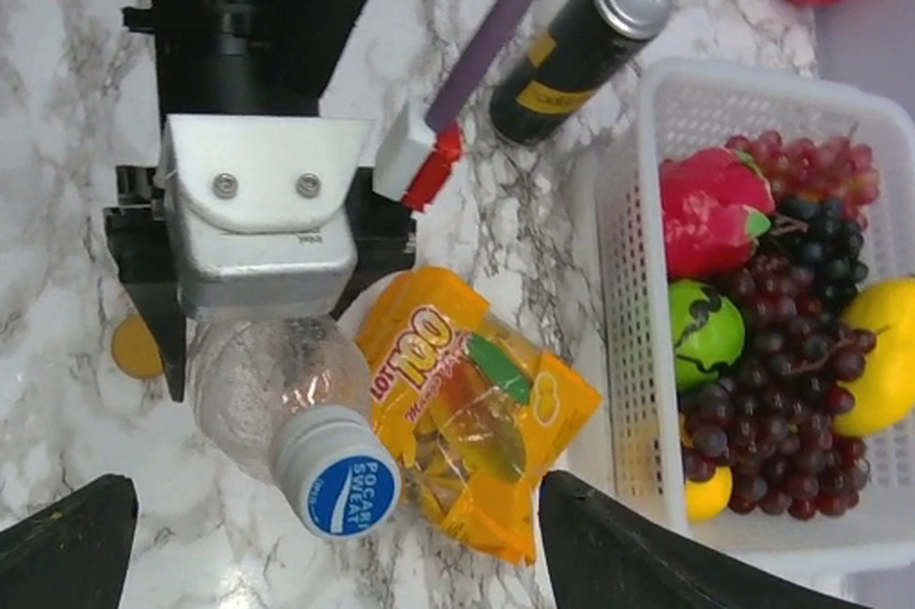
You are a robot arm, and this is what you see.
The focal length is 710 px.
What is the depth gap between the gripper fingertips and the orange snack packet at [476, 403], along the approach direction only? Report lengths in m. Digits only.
0.199
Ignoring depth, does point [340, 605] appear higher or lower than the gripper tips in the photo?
lower
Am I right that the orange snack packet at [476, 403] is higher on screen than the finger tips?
yes
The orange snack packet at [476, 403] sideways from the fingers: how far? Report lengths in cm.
7.8 to the right
